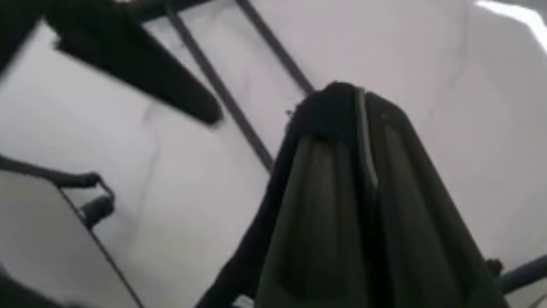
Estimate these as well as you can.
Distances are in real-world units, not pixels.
[request] distance the spot at <252, 87> and the spot at <115, 138>
[reply] roughly 10.4 in
[request] Find how much deeper the spot at <391, 62> is than the spot at <145, 233> in this image.
[reply] roughly 11.0 in
[request] distance from the spot at <145, 233> to the spot at <311, 17>?
[reply] roughly 22.0 in
